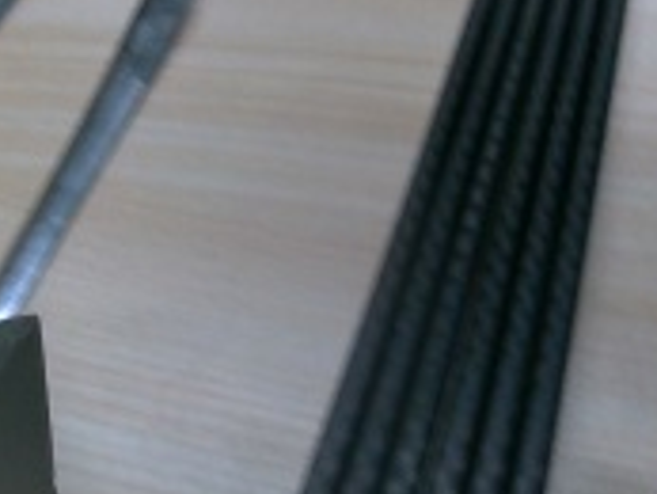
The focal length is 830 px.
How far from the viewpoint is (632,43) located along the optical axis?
0.163m

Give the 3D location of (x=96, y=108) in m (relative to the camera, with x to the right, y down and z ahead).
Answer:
(-0.046, -0.027, 0.165)

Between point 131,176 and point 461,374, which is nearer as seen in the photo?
point 461,374

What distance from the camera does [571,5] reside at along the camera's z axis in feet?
0.546

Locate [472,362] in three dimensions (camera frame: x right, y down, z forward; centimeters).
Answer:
(2.2, 1.8, 12.7)

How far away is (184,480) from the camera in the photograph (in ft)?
0.403

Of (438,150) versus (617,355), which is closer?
(617,355)

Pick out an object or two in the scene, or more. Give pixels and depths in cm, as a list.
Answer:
- chopsticks (453, 347): 12.9 cm

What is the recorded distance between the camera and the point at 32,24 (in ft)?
0.588

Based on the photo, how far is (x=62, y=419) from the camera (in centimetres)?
12.9

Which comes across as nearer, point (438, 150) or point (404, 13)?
point (438, 150)

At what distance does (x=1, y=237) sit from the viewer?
15.0 cm

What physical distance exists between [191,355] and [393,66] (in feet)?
0.231

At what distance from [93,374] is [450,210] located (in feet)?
0.216

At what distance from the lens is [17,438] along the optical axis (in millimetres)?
79

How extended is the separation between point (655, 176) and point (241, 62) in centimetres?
8.1

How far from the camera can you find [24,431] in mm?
81

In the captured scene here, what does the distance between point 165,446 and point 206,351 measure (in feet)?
0.056
